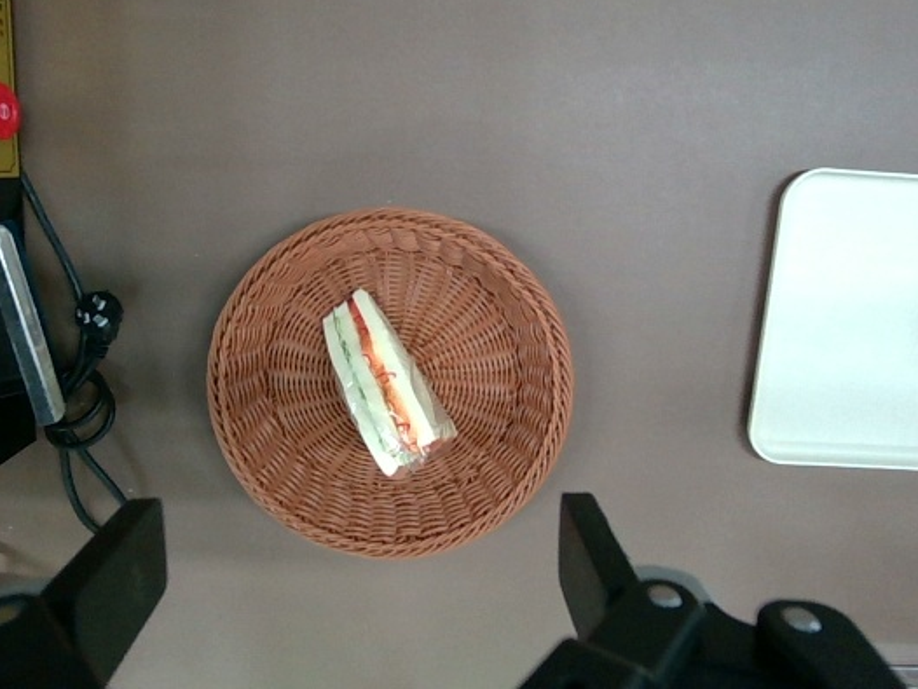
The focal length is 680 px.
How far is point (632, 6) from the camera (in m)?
0.548
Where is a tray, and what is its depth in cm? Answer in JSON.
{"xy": [847, 358], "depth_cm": 60.4}
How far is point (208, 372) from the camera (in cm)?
53.5
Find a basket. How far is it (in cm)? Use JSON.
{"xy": [498, 463], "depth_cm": 58.8}
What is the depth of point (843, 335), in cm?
60.0
